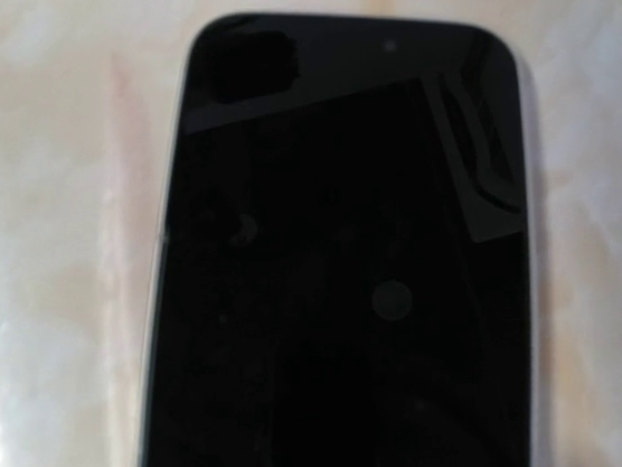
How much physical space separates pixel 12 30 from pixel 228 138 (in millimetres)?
68

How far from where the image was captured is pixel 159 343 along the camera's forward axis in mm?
101

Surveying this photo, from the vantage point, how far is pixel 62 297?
111 millimetres

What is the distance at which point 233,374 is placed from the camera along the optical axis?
0.10 metres

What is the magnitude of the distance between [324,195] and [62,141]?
61 mm

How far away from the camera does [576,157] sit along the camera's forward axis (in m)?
0.12

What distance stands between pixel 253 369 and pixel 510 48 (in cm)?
9.2

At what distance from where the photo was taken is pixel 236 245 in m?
0.10

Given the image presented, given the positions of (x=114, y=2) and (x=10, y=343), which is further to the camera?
(x=114, y=2)

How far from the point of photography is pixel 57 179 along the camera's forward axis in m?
0.12

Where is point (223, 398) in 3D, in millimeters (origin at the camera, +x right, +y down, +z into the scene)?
(-16, 29, 98)

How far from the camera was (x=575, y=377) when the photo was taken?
0.11 m

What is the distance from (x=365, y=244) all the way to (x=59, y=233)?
0.06 metres

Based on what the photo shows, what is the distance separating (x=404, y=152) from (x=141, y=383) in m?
0.07

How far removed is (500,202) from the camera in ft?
0.36

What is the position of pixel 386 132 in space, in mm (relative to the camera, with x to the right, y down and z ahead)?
(15, -20, 111)

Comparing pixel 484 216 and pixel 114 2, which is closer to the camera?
pixel 484 216

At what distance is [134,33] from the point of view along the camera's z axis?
0.417 ft

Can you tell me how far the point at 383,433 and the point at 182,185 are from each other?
5.9 centimetres

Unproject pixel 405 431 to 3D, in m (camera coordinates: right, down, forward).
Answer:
(0.017, 0.035, 0.097)
